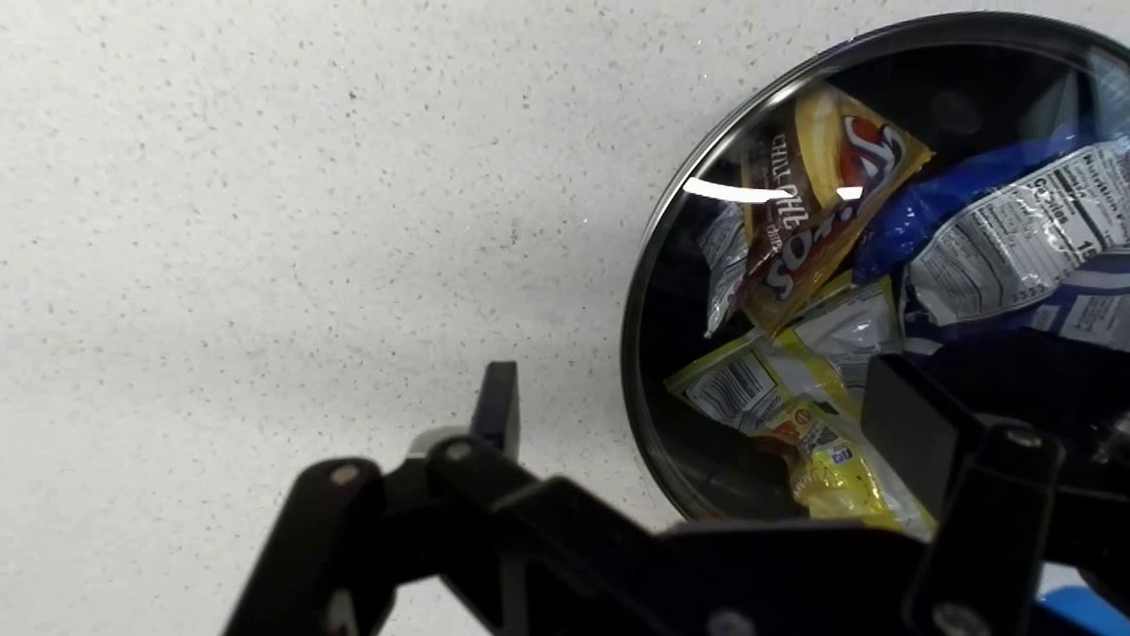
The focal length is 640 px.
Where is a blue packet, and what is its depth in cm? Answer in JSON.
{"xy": [923, 204], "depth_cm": 30.8}
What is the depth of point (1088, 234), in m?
0.278
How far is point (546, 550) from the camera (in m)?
0.085
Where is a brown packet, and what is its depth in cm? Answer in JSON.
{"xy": [837, 155], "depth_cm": 29.7}
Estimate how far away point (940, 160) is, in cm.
31.4
